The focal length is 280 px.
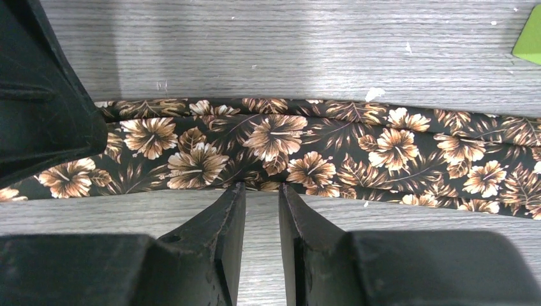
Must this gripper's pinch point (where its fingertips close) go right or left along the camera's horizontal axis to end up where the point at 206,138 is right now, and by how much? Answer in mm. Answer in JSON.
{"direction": "left", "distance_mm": 26}

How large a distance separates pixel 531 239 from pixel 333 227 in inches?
7.07

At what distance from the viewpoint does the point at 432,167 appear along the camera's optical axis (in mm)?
145

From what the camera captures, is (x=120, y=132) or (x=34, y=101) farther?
(x=120, y=132)

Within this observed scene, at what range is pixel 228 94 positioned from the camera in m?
0.137

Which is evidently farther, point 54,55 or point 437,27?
point 437,27

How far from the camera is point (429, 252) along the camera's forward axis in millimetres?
33

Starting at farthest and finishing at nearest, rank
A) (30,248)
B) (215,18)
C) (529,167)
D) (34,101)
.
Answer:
(529,167) > (215,18) > (34,101) > (30,248)

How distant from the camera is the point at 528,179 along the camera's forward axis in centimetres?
15.4

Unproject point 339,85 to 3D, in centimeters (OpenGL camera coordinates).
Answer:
(3.7, 3.6, -14.0)

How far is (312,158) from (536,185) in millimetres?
134

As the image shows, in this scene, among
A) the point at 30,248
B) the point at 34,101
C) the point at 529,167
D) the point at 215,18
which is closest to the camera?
the point at 30,248

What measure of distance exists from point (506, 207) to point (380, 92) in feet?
0.355

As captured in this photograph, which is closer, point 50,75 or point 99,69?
point 50,75

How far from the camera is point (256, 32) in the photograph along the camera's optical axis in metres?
0.129

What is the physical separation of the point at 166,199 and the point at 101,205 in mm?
35

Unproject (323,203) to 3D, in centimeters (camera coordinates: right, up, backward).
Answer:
(3.2, -2.7, -15.9)

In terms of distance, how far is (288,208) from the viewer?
0.345 feet

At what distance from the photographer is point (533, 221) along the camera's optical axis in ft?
0.576

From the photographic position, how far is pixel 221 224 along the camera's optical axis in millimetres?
90

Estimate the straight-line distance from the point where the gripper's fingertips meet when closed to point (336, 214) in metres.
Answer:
0.048

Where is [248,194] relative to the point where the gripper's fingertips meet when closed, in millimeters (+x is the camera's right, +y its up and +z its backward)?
(-7, -3, -4)

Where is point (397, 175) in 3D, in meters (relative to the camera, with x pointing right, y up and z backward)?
(0.068, -0.010, -0.144)

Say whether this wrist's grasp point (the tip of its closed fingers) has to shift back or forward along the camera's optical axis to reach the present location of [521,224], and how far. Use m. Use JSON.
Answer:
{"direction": "forward", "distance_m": 0.026}

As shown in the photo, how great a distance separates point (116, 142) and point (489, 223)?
22.2cm

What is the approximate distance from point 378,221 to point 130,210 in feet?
0.469

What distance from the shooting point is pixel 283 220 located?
0.388 ft
